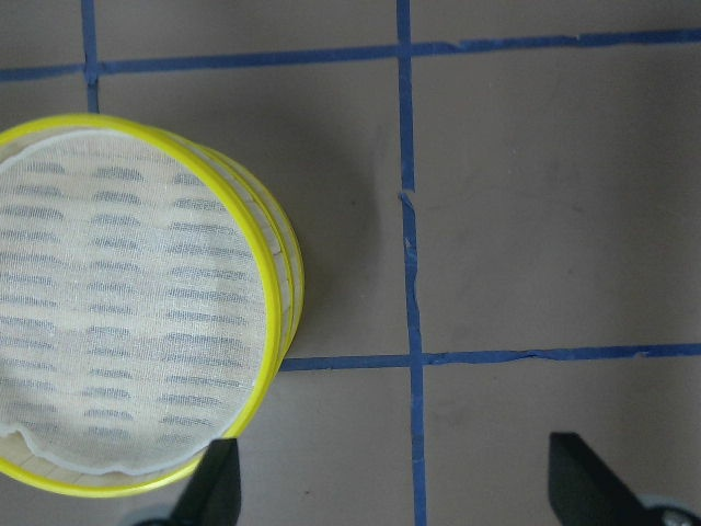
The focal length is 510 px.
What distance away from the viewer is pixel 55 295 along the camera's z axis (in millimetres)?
319

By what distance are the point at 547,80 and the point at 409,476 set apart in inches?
12.93

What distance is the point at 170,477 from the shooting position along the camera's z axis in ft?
0.947

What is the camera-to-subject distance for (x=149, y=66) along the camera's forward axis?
0.385 metres

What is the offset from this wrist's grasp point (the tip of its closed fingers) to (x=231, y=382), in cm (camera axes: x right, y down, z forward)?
(-8.8, 1.7, 16.0)

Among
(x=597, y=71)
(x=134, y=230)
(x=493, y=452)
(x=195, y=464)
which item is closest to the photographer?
(x=195, y=464)

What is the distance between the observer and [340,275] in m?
0.400

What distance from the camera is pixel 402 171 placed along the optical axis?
389 millimetres

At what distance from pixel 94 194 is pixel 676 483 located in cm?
48.7

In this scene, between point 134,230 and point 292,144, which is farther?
point 292,144

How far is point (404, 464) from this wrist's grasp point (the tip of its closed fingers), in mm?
279

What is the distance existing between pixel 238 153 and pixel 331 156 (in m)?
0.072

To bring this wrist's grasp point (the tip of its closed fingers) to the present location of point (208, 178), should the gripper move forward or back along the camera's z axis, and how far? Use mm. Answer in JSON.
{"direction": "forward", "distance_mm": 111}

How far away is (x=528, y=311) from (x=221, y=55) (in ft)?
1.005

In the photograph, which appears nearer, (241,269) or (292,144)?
(241,269)

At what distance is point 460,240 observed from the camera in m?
0.394

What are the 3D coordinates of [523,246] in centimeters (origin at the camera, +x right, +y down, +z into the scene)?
(13.2, -1.5, 39.3)

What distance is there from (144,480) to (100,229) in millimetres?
153

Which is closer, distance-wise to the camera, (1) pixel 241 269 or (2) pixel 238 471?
(2) pixel 238 471

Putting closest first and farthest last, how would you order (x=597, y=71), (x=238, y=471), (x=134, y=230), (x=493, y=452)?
(x=238, y=471), (x=134, y=230), (x=597, y=71), (x=493, y=452)

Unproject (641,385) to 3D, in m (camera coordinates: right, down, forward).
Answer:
(0.230, 0.096, 0.403)

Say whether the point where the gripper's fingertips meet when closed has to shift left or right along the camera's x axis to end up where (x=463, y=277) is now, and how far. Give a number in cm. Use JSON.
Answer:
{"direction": "right", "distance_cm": 7.5}

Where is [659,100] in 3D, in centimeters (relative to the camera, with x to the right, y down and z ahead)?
(22.9, -12.2, 37.7)

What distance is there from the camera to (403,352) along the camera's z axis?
0.406 m

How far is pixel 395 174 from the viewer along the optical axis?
38.9 cm

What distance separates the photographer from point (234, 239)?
30.9 cm

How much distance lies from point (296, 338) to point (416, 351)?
9.7 cm
